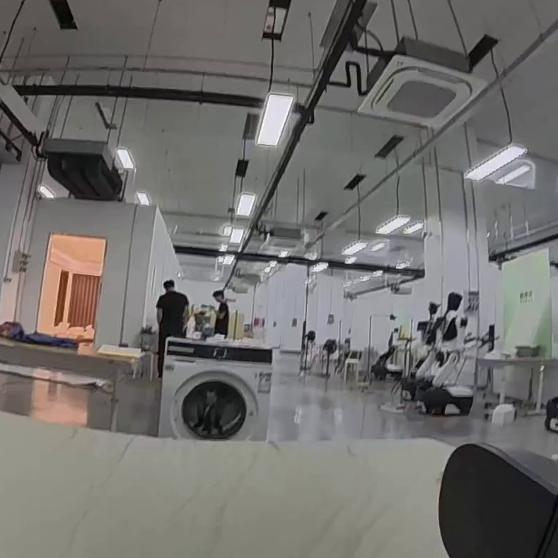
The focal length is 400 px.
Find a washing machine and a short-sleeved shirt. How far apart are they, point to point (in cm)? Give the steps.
Washing machine: at (216, 383), depth ≈ 214.6 cm
Short-sleeved shirt: at (173, 304), depth ≈ 629.9 cm
Offset across the image ≈ 71.2 cm
Depth offset = 629.9 - 214.6 = 415.3 cm
Straight-line distance = √(offset across the image² + depth offset²) = √(71.2² + 415.3²) = 421.4 cm
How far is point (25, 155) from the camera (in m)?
6.71
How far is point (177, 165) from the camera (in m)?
9.54
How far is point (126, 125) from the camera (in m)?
8.63
